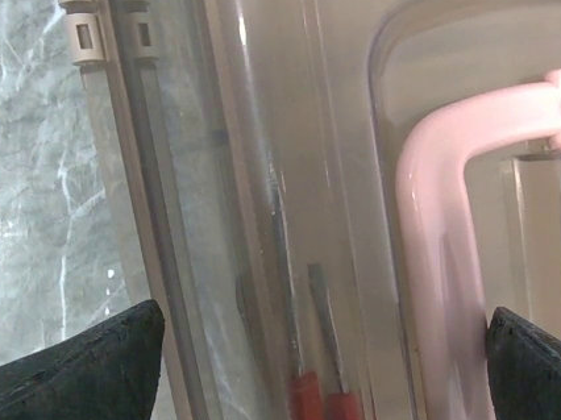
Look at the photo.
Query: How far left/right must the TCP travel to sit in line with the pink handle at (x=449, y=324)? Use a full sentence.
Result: For the fingers to line up with the pink handle at (x=449, y=324), the hand should shift 3.2 cm to the right.
